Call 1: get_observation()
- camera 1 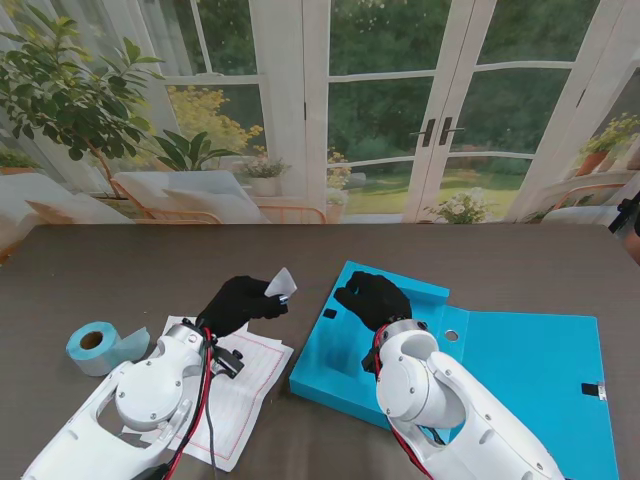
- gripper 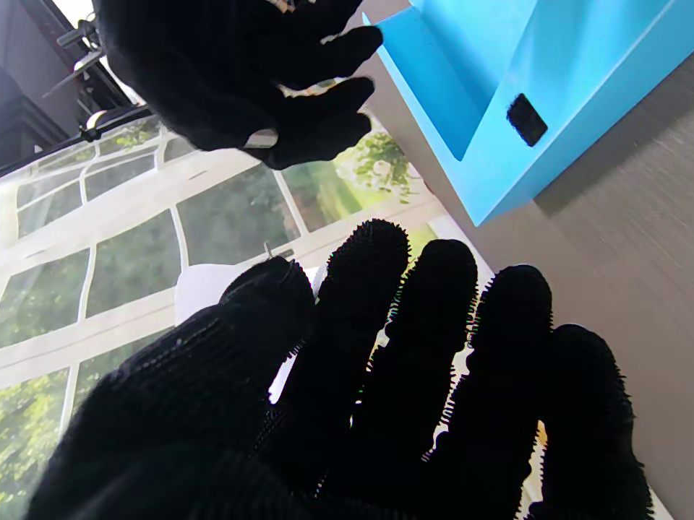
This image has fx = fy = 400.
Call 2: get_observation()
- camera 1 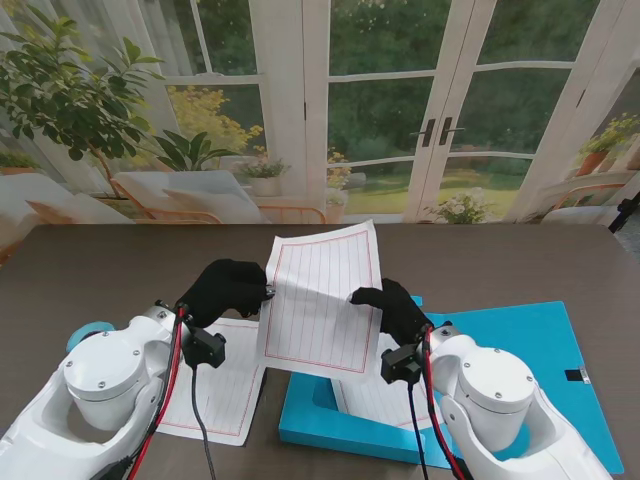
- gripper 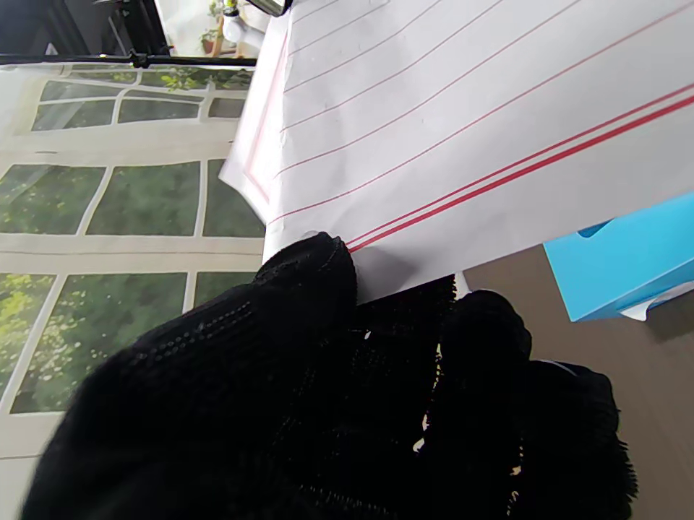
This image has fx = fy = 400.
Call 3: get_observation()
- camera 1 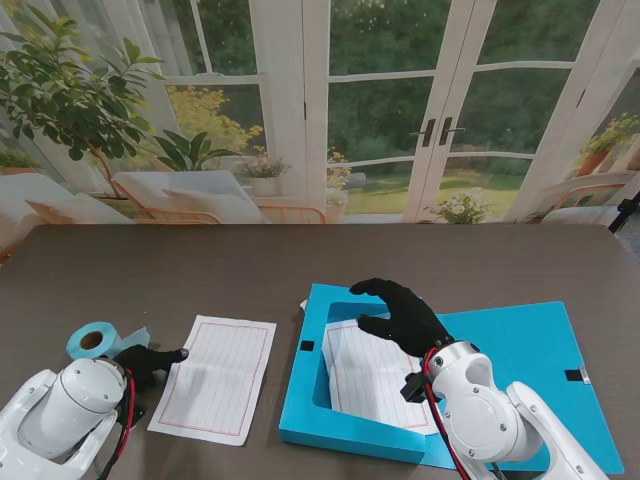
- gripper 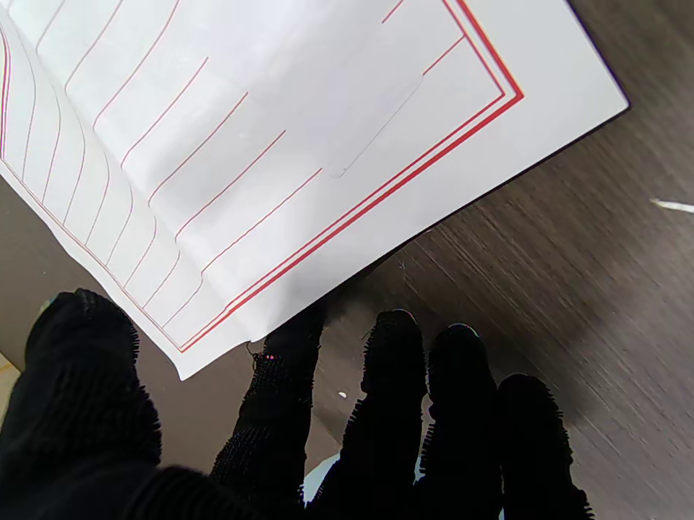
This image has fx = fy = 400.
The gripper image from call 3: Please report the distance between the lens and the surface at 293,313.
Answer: 16.5 cm
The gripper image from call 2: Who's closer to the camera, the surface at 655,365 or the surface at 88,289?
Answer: the surface at 655,365
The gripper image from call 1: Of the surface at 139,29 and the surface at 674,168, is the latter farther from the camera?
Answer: yes
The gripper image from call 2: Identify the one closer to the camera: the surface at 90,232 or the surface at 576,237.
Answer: the surface at 576,237
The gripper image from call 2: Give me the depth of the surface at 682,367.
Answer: 27.6 cm
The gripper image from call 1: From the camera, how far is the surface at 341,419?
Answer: 9.8 cm
